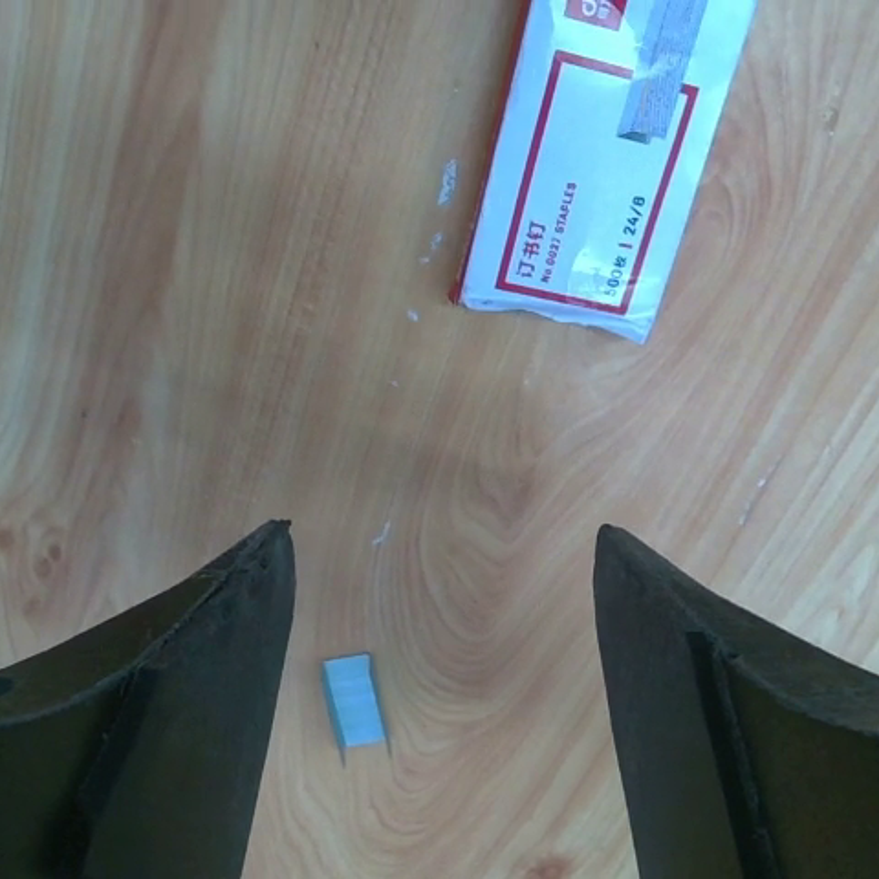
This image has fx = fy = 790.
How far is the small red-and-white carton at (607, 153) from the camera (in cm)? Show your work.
True size ≈ 3.8 cm
Edge pixels: (501, 125), (697, 177)
Apparent size = √((697 − 501)² + (177 − 125)²) = 203 px
Distance from the camera = focal length × true size ÷ apparent size = 790 × 3.8 ÷ 203 = 14.8 cm
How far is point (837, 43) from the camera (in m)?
0.149
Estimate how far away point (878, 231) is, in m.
0.164
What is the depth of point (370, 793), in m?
0.217
